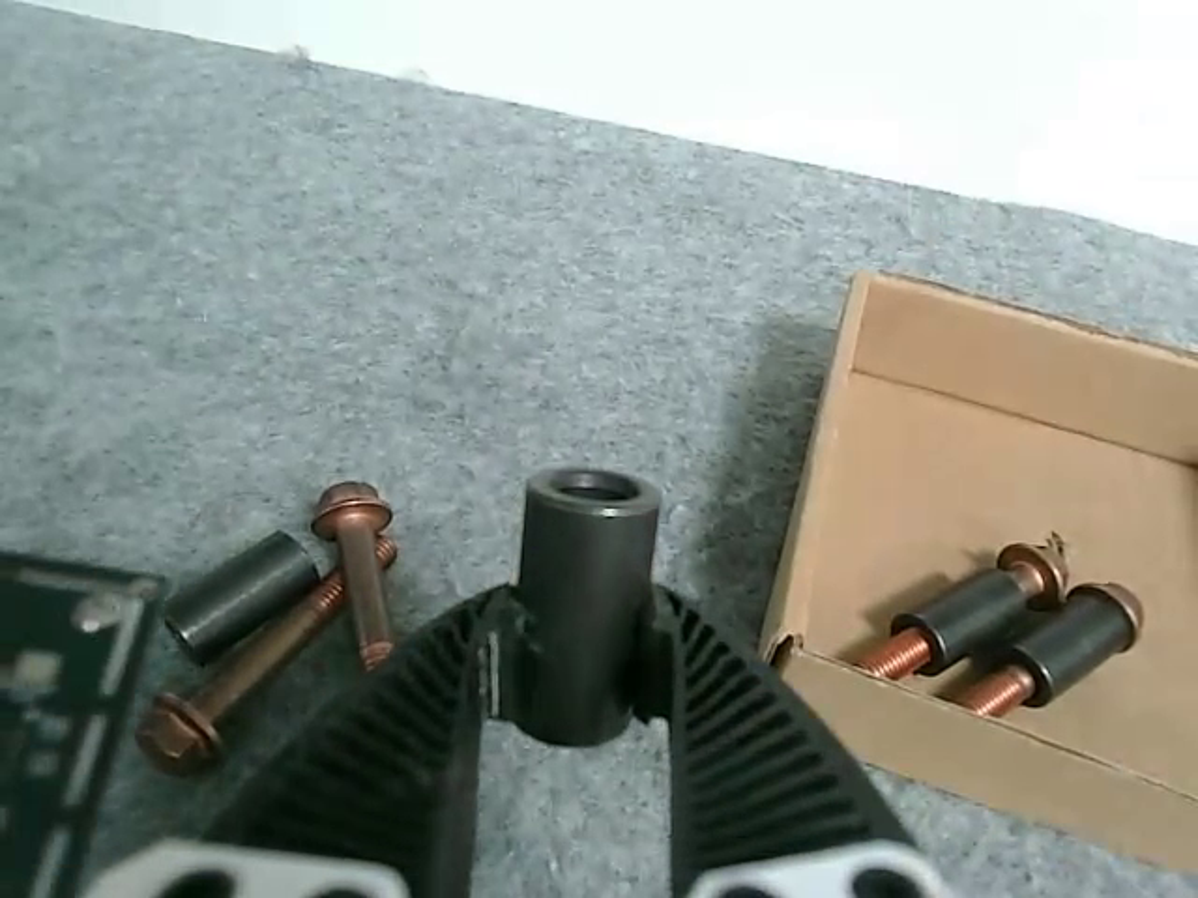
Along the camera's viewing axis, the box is eleven inches out.
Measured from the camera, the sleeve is five inches away.
